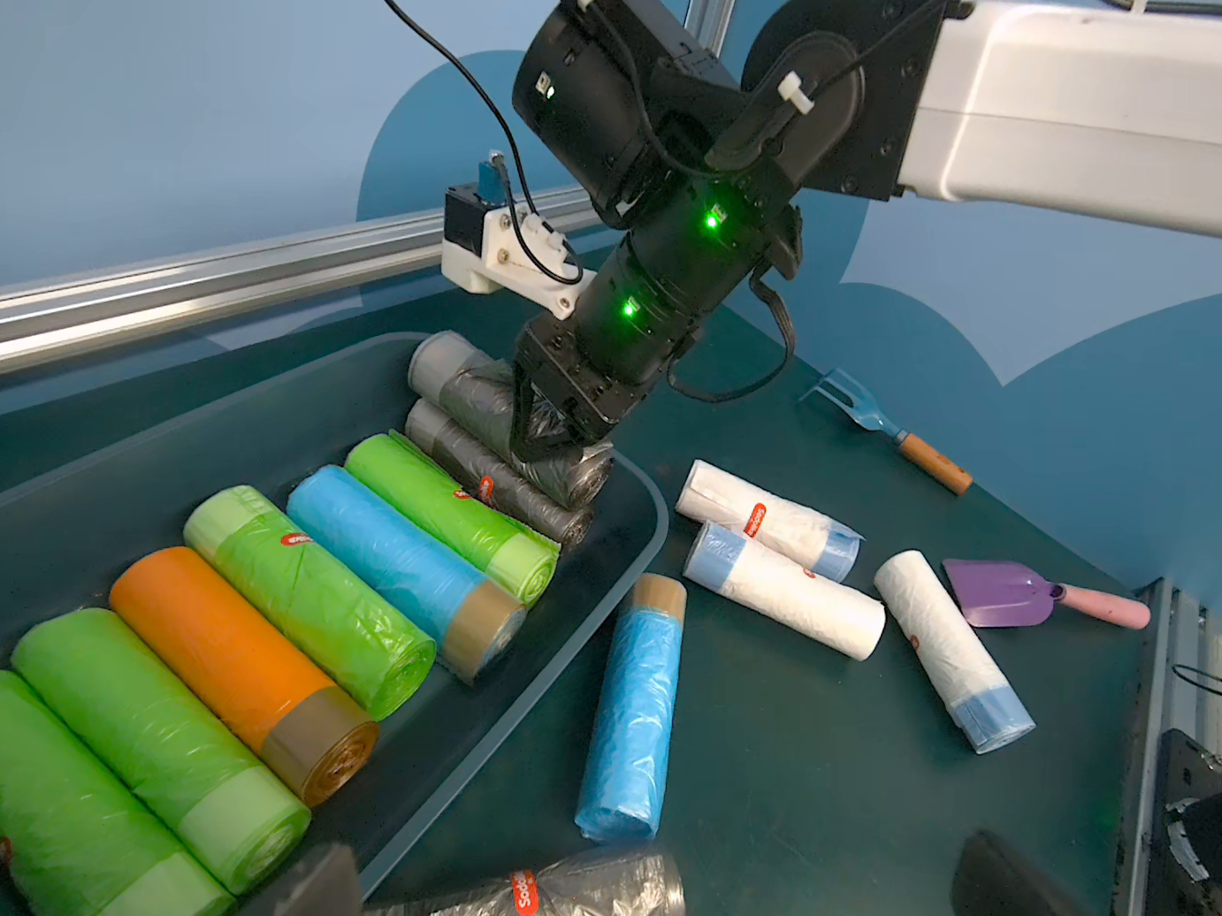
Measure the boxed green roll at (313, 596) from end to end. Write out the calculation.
Physical size: about 14.9 cm
Edge pixels: (208, 499), (415, 690)
Apparent size = sqrt((415 - 208)^2 + (690 - 499)^2) = 282 px
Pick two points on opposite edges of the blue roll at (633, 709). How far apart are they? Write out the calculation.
Physical size: about 4.1 cm
Edge pixels: (599, 703), (671, 717)
Apparent size = sqrt((671 - 599)^2 + (717 - 703)^2) = 73 px
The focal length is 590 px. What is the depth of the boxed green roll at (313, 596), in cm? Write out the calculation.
Distance = focal length * physical size / apparent size = 590 * 14.9 / 282 = 31.2 cm
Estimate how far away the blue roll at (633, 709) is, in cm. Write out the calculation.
Distance = focal length * physical size / apparent size = 590 * 4.1 / 73 = 33.1 cm
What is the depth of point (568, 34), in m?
0.23
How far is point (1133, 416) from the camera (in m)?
0.57
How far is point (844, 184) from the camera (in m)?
0.22
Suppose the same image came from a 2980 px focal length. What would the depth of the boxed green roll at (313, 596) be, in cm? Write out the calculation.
Distance = focal length * physical size / apparent size = 2980 * 14.9 / 282 = 157.5 cm
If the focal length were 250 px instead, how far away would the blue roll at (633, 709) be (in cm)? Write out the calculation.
Distance = focal length * physical size / apparent size = 250 * 4.1 / 73 = 14.0 cm
